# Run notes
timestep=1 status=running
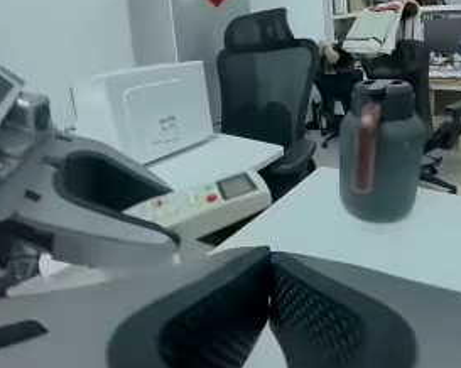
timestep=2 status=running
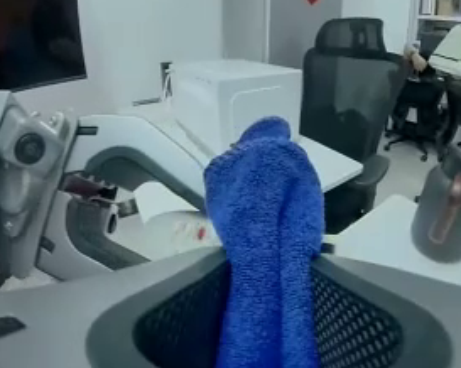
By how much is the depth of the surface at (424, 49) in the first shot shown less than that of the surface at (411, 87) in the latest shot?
82.6 centimeters.
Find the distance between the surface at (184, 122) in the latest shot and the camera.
93.5 centimeters.
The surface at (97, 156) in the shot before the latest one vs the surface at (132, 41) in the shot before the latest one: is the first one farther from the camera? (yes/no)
No.
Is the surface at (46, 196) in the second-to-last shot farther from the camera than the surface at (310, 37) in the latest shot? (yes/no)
No.
